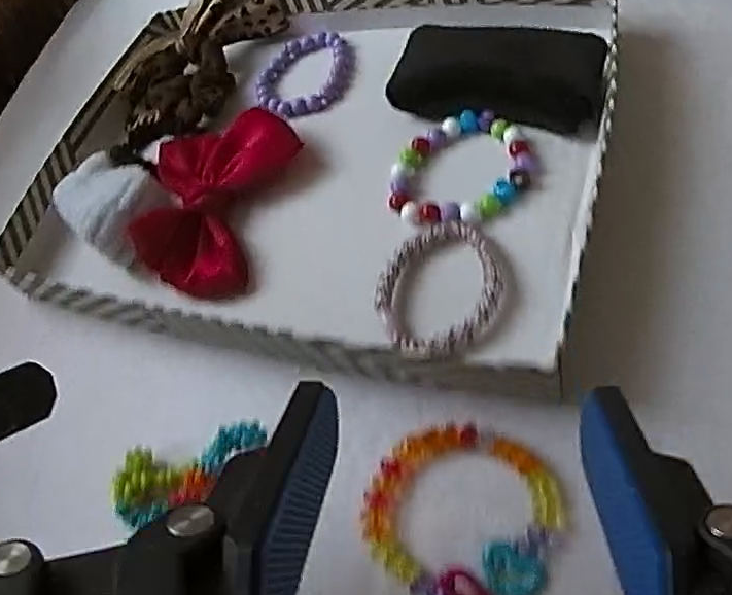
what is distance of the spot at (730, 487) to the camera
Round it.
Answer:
19 cm
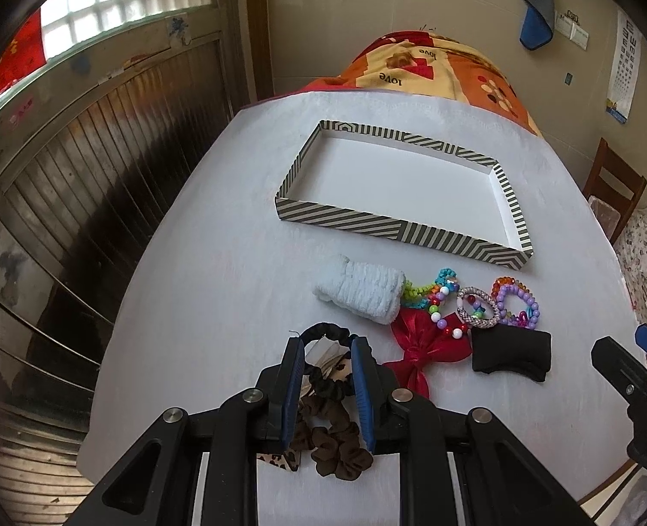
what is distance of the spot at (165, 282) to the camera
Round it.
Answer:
27 cm
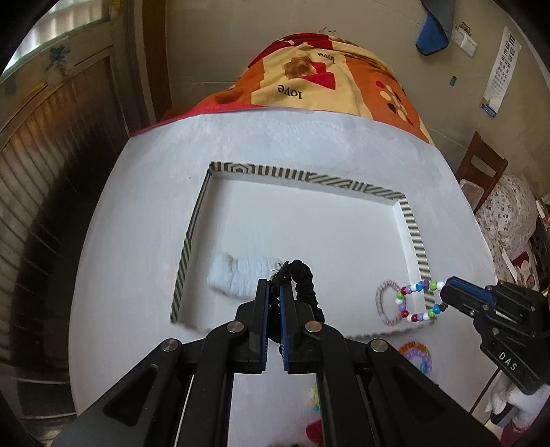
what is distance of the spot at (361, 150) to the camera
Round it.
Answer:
36 cm
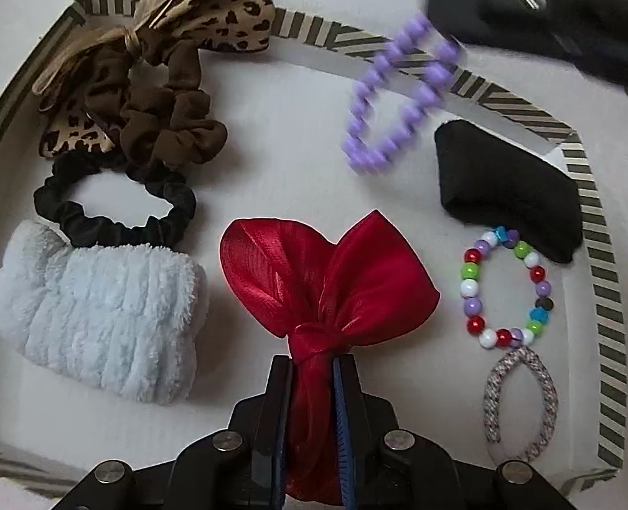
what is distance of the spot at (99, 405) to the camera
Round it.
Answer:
12 cm
